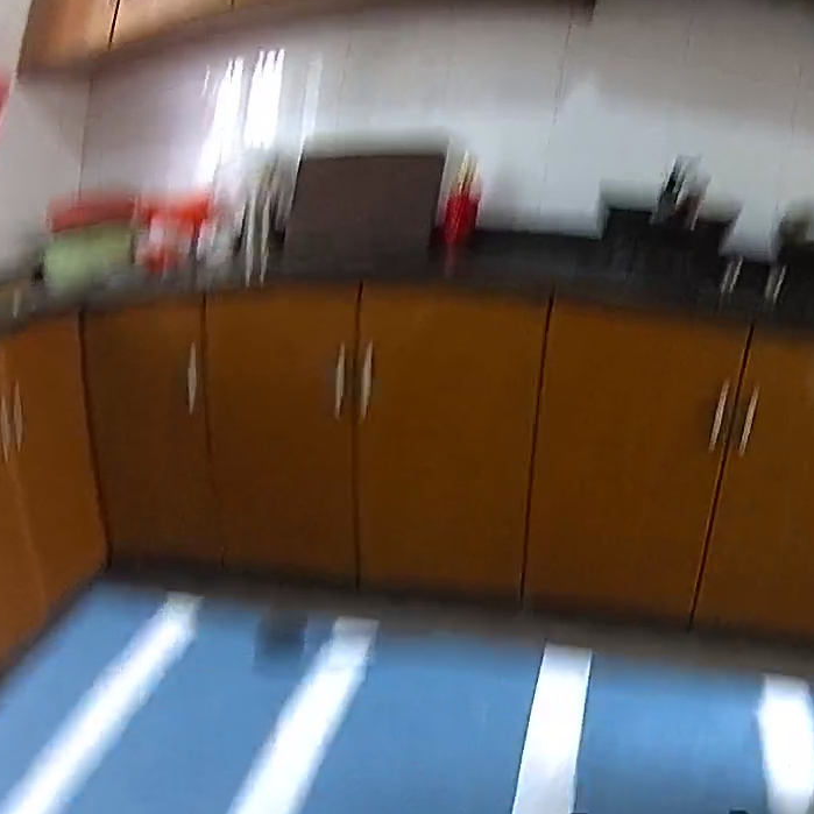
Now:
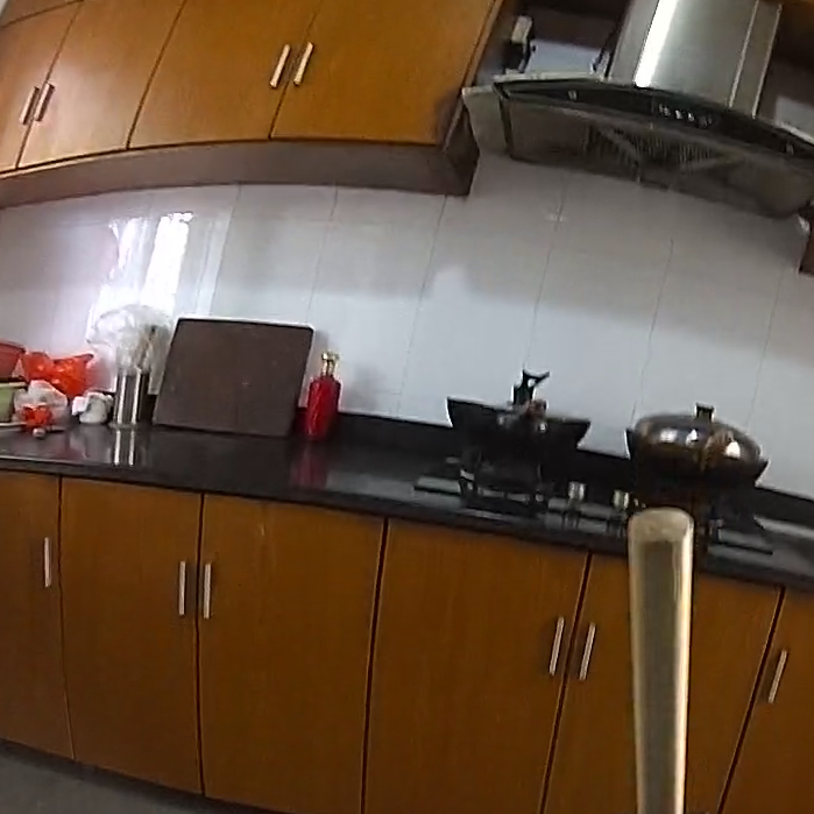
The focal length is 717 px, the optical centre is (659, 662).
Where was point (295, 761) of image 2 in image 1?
[455, 542]
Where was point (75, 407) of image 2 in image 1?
[198, 248]
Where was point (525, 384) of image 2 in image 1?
[679, 169]
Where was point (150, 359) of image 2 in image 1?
[276, 191]
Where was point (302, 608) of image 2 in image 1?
[464, 392]
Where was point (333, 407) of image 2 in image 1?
[472, 217]
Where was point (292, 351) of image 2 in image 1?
[425, 168]
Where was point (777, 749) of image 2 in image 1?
out of view
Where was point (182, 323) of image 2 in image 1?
[305, 158]
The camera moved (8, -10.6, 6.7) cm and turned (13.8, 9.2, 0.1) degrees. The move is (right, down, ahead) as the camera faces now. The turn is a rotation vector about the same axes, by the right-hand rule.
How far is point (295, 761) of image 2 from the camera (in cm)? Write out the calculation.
Same point in image 1: (455, 542)
Lens distortion: too large to triangulate
Depth by eye: about 128.4 cm
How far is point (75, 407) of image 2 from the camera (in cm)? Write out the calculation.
Same point in image 1: (198, 248)
Lens distortion: too large to triangulate
Depth by eye: about 129.8 cm
